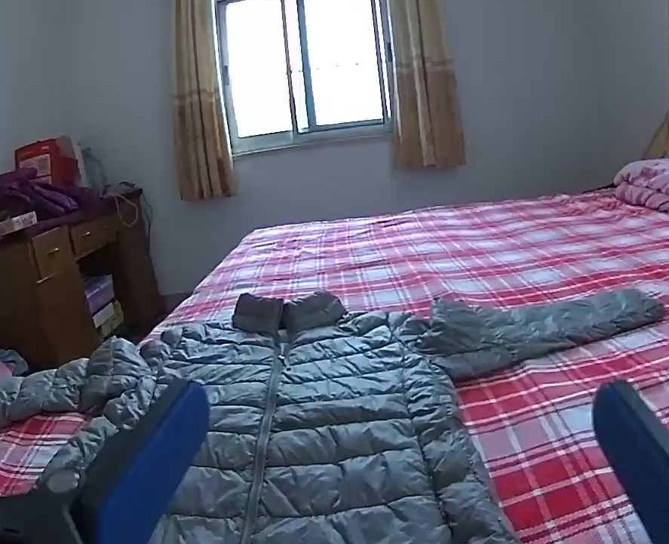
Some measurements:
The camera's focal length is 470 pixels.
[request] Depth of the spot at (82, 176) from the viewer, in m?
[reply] 2.422 meters
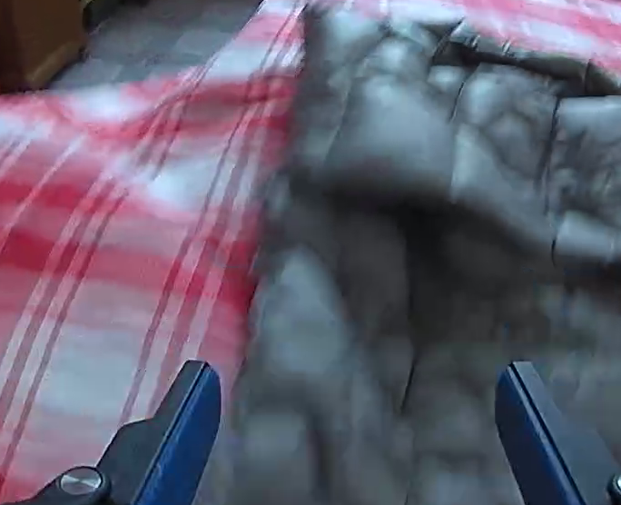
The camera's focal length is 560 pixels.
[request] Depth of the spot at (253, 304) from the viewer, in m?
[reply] 0.242 meters
